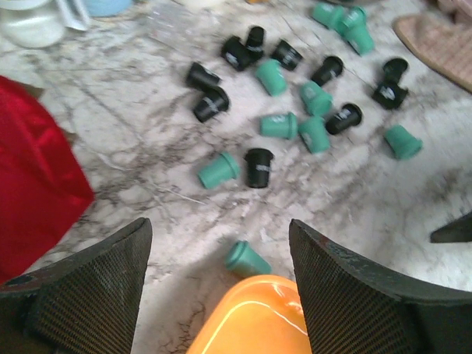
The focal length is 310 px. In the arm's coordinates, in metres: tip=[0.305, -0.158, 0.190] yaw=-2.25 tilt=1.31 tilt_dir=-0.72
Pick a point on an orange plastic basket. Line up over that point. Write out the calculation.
Orange plastic basket: at (255, 333)
Where the gripper would land: (188, 278)
Gap right in the picture ≈ 0.068 m
Gap up in the picture ≈ -0.052 m
Picture right, in the arm's axes = (cos(yaw), sin(yaw)) = (cos(-2.25), sin(-2.25)) = (-0.628, -0.778)
Picture up, in the arm's axes = (-sin(yaw), cos(yaw)) = (0.778, -0.628)
Move = gap right * picture right + gap up * picture up = 0.068 * (-0.628, -0.778) + (-0.052) * (0.778, -0.628) = (-0.083, -0.020) m
New position = tip + move = (0.305, -0.158) + (-0.083, -0.020) = (0.222, -0.178) m
Distance to move = sqrt((-0.083)^2 + (-0.020)^2) = 0.085 m
Lined up already (within 0.02 m)? 0.085 >= 0.02, so no
